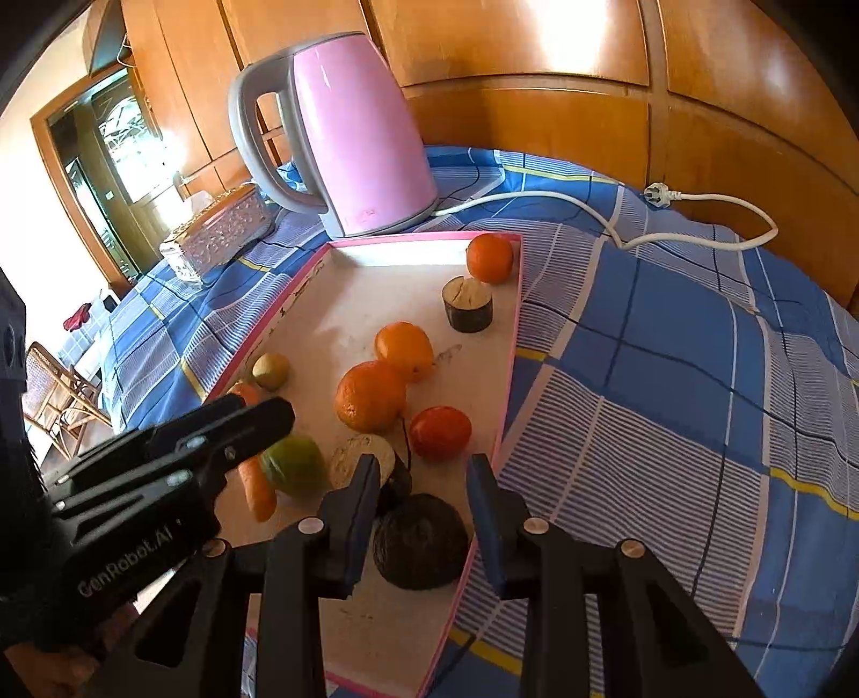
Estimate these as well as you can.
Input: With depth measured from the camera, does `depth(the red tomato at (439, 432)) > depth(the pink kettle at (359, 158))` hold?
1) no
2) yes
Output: 1
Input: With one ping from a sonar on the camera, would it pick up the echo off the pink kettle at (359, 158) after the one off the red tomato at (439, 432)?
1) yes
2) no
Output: 1
